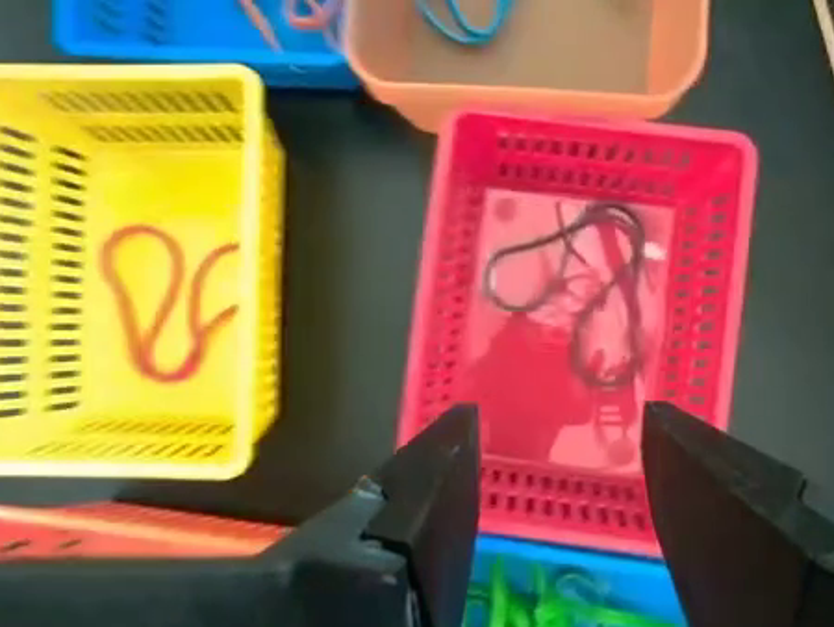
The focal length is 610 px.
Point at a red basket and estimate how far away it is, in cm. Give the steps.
Location: (716, 279)
Edges: (547, 540), (603, 123)
Size in pixels = √((603 - 547)² + (540 - 123)²) = 421 px
Real size ≈ 15.0 cm
Depth = focal length × real size / size in pixels = 610 × 15.0 / 421 = 21.7 cm
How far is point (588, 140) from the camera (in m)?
0.223
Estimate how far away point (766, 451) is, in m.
0.268
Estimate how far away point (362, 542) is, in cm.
6.1
